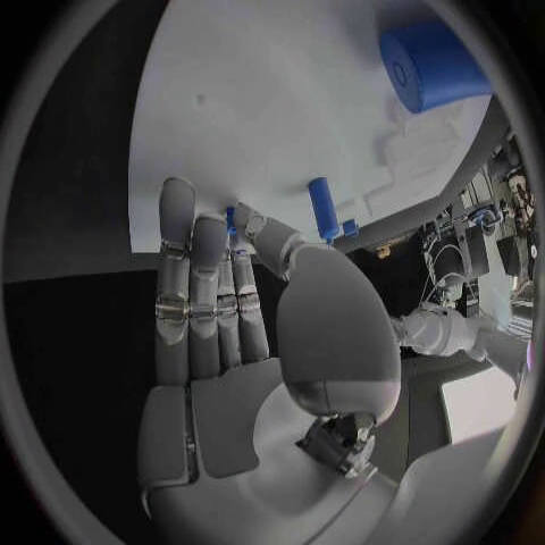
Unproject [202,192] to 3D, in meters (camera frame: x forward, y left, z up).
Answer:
(0.112, 0.053, 0.052)

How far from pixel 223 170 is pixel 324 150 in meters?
0.076

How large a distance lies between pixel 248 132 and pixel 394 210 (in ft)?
1.011

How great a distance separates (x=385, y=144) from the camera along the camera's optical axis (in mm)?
89

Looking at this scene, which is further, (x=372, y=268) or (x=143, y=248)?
(x=372, y=268)

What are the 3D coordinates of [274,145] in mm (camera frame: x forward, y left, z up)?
(89, -4, 67)

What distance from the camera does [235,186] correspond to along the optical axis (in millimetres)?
119

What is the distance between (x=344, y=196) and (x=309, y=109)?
12.4 cm

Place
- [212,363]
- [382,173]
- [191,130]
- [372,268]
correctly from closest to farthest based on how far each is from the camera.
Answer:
[191,130] → [212,363] → [382,173] → [372,268]

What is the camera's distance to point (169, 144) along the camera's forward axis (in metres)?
0.066

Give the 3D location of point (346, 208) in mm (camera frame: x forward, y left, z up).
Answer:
(198, -114, 74)

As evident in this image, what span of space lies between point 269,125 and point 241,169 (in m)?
0.036

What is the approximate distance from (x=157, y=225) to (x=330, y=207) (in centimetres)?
16.2

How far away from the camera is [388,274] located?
2.303 m

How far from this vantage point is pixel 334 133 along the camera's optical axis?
0.083 meters

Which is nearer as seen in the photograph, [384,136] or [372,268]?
[384,136]

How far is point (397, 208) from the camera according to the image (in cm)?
22.6

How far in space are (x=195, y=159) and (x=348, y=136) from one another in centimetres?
10.6

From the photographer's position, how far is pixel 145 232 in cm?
13.1

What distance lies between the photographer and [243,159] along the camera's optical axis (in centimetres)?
9.5

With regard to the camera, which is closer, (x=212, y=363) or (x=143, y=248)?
(x=212, y=363)

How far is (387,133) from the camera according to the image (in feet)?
0.255

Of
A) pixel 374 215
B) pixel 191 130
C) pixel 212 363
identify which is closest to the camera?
pixel 191 130
